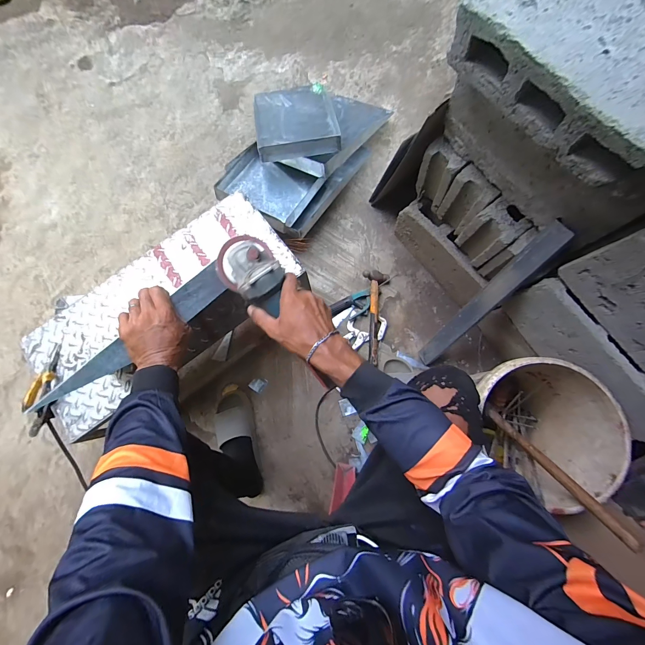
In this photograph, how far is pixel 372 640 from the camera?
24.6cm

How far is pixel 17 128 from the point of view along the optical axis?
1.315 meters

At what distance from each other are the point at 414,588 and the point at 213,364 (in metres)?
0.904

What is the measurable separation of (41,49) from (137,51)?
0.440 m

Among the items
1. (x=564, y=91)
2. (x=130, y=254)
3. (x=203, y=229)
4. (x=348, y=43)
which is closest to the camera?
(x=564, y=91)

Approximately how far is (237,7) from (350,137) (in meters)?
0.913

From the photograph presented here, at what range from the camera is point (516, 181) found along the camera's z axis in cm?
63.7

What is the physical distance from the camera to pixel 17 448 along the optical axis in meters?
1.016

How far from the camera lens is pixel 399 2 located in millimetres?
1318

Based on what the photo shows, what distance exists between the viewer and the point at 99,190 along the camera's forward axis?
1.223m

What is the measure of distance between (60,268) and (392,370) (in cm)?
128.4

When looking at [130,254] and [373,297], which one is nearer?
[373,297]

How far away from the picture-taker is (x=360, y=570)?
0.325 m

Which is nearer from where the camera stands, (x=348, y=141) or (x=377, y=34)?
(x=348, y=141)

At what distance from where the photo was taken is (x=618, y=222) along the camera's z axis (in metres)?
0.519

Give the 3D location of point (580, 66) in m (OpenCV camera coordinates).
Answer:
(0.330, -0.328, 0.392)

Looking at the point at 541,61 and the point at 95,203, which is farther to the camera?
the point at 95,203

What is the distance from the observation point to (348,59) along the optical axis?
4.214 ft

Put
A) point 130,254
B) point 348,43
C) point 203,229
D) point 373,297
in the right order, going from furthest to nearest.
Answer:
point 348,43 → point 130,254 → point 373,297 → point 203,229

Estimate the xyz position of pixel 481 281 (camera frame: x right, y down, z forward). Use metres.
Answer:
(0.450, -0.117, 0.870)

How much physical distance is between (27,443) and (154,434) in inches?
40.33

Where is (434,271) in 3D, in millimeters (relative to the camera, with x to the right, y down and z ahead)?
(381, -173, 1044)

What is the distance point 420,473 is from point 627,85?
540 mm
